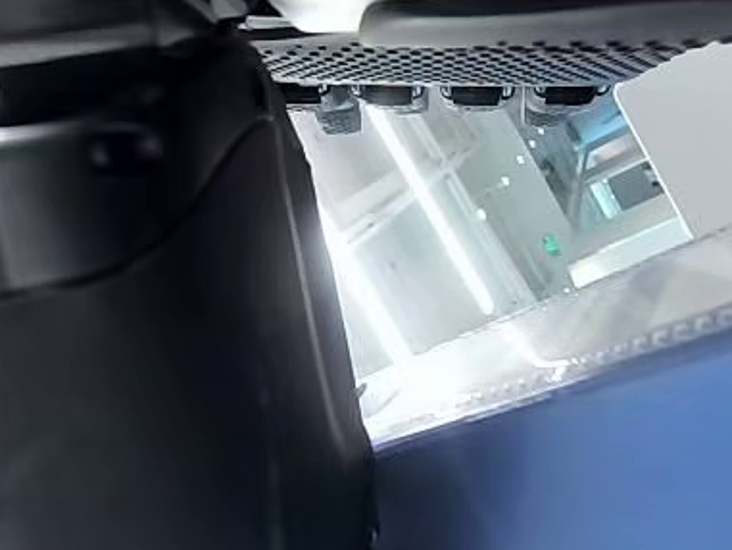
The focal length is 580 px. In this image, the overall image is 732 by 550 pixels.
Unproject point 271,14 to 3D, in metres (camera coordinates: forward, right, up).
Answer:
(0.061, -0.010, 0.028)

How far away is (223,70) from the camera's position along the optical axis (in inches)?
2.16

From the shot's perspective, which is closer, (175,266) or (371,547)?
(175,266)

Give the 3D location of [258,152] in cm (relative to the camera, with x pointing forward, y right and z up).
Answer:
(6.0, -1.1, 1.3)

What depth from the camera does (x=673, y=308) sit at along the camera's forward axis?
0.259 ft

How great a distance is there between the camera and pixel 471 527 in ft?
0.270

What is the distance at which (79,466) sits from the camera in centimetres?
5.8

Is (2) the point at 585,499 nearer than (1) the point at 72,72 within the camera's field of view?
No

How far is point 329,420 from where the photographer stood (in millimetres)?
74

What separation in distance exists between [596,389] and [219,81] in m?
0.056

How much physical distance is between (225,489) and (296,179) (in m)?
0.034

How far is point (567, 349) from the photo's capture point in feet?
0.285

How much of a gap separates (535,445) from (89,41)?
0.067 metres

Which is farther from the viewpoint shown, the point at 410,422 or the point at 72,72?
the point at 410,422

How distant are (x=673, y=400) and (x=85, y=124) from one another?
0.068m

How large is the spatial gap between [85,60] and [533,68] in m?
0.062

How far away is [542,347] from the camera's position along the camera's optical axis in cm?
9.5

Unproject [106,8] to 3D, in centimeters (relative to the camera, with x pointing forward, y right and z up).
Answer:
(4.9, -2.2, 2.3)

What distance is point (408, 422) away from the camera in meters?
0.089

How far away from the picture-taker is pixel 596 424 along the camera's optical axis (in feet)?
0.237

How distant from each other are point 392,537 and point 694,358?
4.7cm
